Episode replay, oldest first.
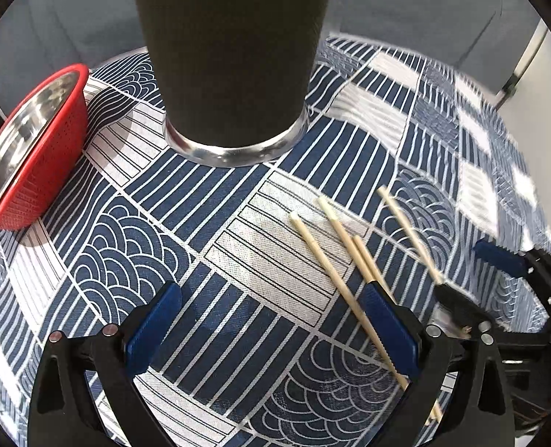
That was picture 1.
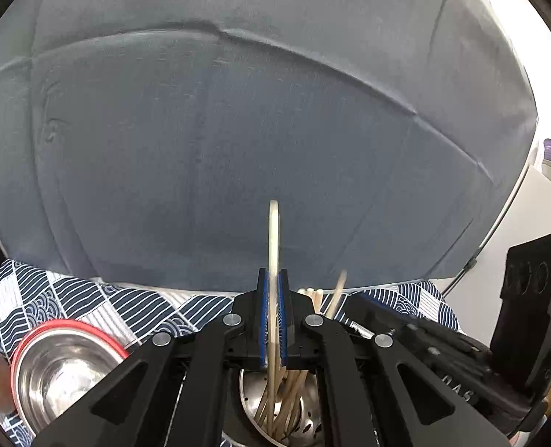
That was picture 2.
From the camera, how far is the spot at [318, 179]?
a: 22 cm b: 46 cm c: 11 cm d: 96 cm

a

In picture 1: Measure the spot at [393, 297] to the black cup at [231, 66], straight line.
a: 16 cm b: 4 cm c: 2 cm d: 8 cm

a

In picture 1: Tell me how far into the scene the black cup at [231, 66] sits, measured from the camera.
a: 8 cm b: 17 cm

a

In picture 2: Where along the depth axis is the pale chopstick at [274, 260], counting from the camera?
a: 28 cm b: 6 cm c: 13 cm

c

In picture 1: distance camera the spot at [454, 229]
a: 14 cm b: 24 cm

a

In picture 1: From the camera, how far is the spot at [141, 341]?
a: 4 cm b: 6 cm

b

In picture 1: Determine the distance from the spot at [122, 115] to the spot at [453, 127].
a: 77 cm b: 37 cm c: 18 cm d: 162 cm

b

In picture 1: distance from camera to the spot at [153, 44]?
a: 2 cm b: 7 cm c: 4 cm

b

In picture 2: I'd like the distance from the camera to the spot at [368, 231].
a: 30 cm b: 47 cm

a

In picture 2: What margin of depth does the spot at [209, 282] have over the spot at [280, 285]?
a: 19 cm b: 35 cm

a

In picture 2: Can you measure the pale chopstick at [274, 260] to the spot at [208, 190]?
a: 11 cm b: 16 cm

a

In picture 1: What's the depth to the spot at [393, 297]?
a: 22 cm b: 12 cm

b

